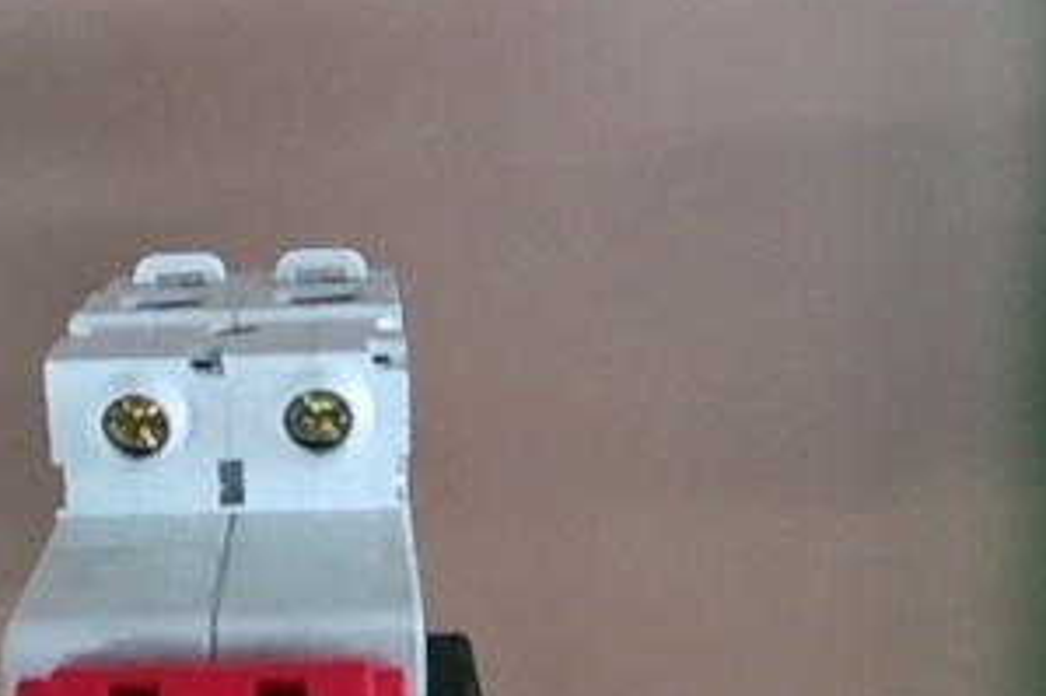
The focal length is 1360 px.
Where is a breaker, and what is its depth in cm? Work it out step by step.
Location: (218, 624)
Endpoints: (5, 647), (425, 647)
Size in pixels = 425 − 5 = 420 px
Physical size ≈ 3.7 cm
Depth = focal length × physical size ÷ size in pixels = 1360 × 3.7 ÷ 420 = 12.0 cm
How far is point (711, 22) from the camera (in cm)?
27.3
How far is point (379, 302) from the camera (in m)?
0.154
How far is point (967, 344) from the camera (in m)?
0.283
